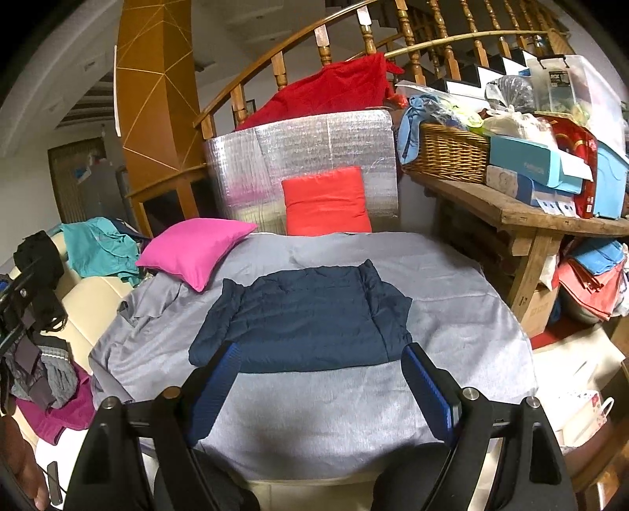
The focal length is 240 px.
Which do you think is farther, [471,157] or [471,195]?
[471,157]

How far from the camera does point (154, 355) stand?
54.0 cm

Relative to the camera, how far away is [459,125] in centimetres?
60.2

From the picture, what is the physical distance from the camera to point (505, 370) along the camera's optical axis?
0.37 meters

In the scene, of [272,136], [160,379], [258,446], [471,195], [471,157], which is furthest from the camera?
[272,136]

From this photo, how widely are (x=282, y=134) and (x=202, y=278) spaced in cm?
81.2

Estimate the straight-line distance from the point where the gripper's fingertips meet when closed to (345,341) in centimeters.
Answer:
33.4

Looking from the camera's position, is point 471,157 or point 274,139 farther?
point 274,139

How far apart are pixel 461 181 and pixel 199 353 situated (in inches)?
38.41

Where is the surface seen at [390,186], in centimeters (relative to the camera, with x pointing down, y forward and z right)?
(-47.2, 116.7, 37.9)

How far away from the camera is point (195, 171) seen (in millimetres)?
1074

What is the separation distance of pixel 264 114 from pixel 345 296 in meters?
1.04

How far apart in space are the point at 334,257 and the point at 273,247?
0.856 ft

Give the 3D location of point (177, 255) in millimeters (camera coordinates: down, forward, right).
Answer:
(-78, 761, -505)

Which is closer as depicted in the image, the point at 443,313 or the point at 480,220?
the point at 443,313

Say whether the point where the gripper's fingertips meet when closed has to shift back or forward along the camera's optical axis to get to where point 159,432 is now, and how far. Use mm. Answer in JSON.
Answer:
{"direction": "back", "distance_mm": 75}

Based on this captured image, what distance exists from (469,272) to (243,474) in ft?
2.73

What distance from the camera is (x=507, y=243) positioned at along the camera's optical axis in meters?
0.70

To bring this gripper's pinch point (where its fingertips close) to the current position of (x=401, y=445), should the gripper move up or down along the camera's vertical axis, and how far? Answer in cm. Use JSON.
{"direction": "down", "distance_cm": 24.3}

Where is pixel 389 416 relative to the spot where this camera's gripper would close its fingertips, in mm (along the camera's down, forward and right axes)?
(204, 225, 121)

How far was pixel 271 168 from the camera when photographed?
3.836 feet

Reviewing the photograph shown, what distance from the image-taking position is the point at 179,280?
83.8cm

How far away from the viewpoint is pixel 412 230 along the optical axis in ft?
4.30

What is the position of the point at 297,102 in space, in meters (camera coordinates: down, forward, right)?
(-0.869, 0.974, -0.105)

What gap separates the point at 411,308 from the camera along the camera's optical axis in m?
0.57

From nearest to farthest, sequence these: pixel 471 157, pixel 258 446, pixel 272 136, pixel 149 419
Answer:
pixel 149 419, pixel 258 446, pixel 471 157, pixel 272 136

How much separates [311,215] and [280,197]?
274mm
